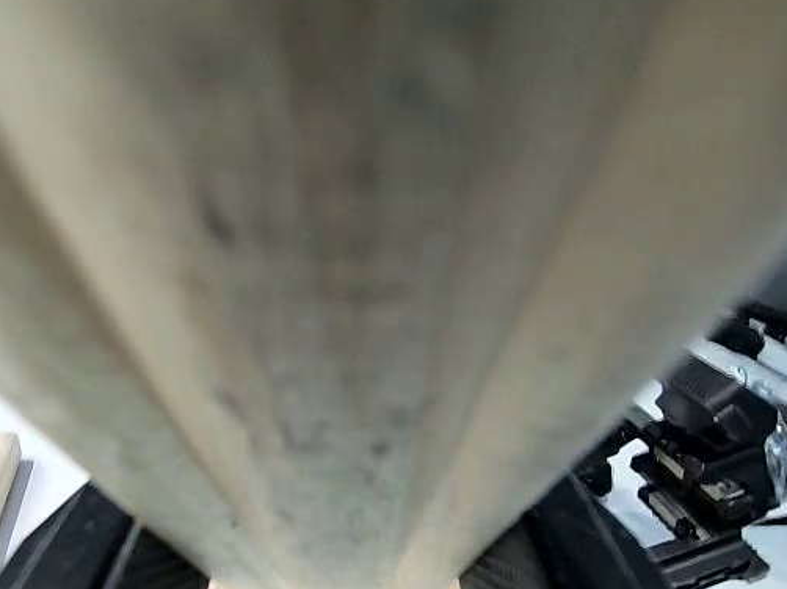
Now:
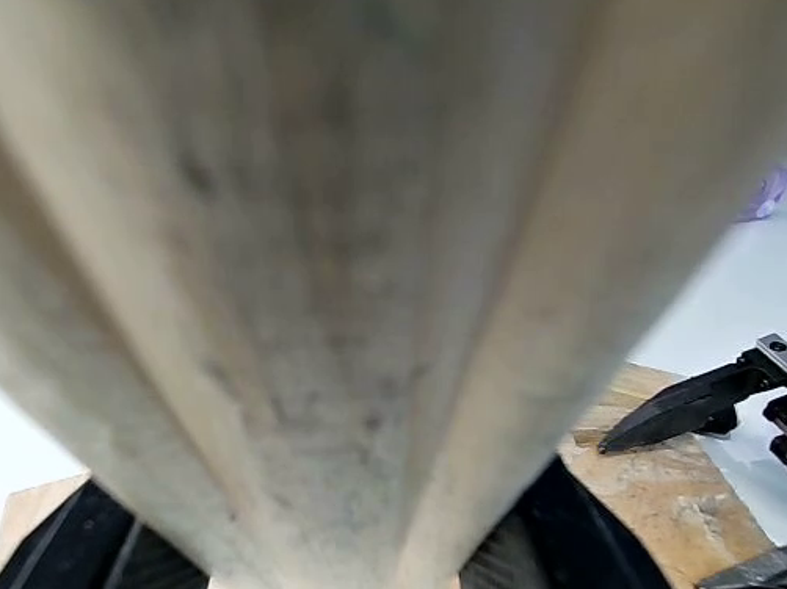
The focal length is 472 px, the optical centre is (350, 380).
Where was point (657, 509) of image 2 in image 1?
hidden
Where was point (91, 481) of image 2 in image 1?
on the gripper
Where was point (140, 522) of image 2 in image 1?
on the gripper
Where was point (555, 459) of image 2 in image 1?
on the gripper
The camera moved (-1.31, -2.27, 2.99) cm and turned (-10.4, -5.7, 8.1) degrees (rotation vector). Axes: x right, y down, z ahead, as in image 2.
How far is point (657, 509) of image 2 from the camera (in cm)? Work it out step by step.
Match in image 1: hidden, so can't triangulate
Depth ≈ 21.9 cm
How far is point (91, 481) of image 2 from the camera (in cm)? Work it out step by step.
Match in image 1: it moves with the camera, so can't triangulate
Depth ≈ 6.5 cm
